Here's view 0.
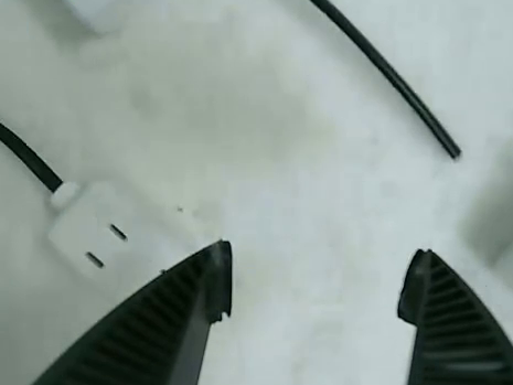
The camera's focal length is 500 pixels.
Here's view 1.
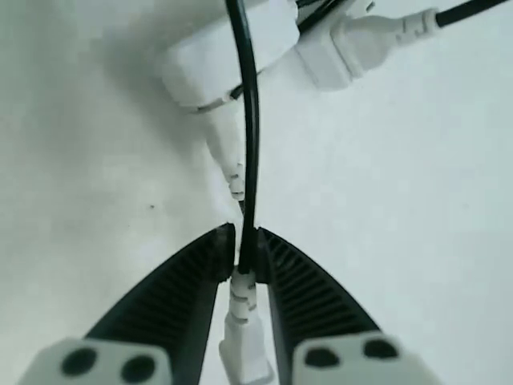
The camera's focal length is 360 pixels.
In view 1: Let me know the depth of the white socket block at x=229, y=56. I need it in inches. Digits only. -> 5.3
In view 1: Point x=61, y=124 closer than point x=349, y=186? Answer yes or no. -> Yes
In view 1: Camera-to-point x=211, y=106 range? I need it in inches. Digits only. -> 5.5
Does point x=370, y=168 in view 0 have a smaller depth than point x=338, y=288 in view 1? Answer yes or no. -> No
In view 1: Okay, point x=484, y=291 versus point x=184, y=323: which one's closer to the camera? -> point x=184, y=323
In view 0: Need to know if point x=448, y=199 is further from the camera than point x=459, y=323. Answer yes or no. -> Yes
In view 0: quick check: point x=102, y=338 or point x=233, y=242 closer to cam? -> point x=102, y=338
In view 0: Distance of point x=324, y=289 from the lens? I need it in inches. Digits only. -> 7.3
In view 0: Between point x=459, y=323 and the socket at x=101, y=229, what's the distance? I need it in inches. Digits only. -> 5.2
